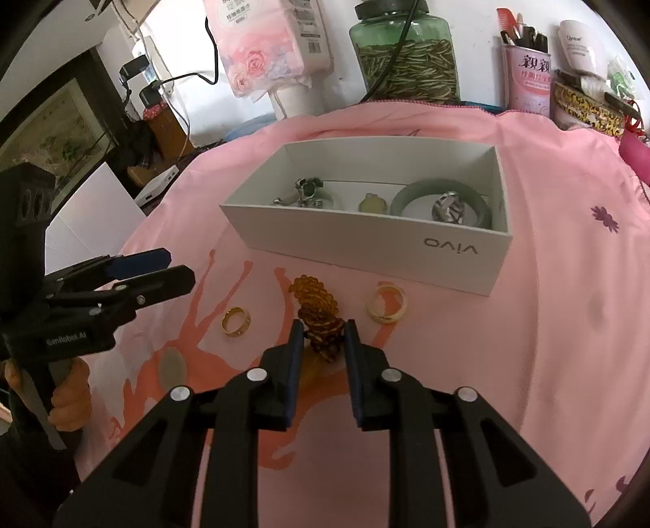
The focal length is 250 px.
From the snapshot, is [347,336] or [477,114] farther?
[477,114]

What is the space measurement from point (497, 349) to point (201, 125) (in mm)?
704

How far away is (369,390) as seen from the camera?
73 millimetres

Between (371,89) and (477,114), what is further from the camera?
(371,89)

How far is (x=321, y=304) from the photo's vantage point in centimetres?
12.7

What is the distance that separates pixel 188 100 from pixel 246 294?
0.587 m

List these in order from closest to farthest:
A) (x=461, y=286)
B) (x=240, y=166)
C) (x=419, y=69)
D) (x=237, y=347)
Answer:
1. (x=461, y=286)
2. (x=237, y=347)
3. (x=419, y=69)
4. (x=240, y=166)

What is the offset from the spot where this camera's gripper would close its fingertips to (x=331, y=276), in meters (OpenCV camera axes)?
(0.004, -0.030, 0.030)

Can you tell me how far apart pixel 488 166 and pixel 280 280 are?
17.2 centimetres

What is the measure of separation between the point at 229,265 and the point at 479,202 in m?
0.202

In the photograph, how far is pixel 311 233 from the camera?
14.7 cm

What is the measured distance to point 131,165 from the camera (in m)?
1.740

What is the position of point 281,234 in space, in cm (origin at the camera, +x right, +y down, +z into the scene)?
(-2.7, -2.1, 16.4)

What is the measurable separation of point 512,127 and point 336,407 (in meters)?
0.318

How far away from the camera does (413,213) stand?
0.170m

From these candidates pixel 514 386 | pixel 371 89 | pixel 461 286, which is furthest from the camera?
pixel 371 89

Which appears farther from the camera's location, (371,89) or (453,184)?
(371,89)

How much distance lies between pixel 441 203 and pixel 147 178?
8.783 feet

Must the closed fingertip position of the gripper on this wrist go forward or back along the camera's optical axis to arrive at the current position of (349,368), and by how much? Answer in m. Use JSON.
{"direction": "back", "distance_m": 0.039}

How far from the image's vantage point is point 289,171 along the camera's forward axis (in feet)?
0.748

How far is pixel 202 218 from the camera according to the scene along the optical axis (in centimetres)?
27.3

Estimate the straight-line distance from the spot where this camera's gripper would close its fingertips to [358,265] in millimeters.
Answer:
48

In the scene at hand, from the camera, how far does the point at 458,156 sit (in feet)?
0.490

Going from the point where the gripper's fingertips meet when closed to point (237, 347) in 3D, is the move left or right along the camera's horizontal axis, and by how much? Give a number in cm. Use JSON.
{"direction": "left", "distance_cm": 5.5}

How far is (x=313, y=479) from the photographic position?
86 mm

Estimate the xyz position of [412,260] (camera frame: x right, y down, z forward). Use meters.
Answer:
(0.047, -0.003, 0.124)

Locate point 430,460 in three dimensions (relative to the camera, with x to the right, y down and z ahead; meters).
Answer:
(0.026, 0.046, 0.042)
